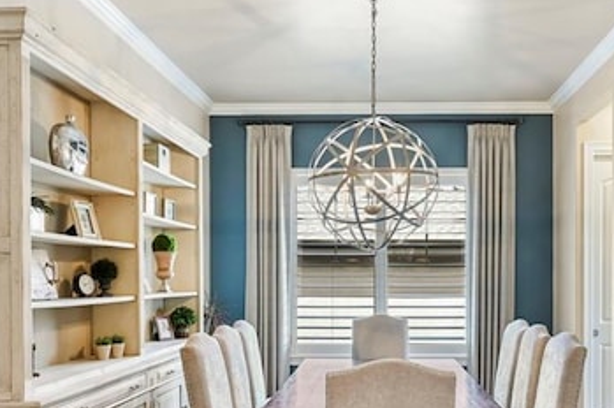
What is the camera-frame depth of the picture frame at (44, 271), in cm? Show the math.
Opposite edges: (41, 249), (45, 300)
Actual size across the line of sight ~ 25.7 cm
Apparent size = sqrt((45 - 41)**2 + (300 - 249)**2) = 51 px
Focal length ~ 630 px
Distance = focal length * actual size / apparent size = 630 * 25.7 / 51 = 317.5 cm
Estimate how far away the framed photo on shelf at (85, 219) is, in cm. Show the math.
Opposite edges: (77, 199), (88, 238)
Actual size across the line of sight ~ 22.0 cm
Apparent size = sqrt((88 - 77)**2 + (238 - 199)**2) = 41 px
Distance = focal length * actual size / apparent size = 630 * 22.0 / 41 = 338.0 cm
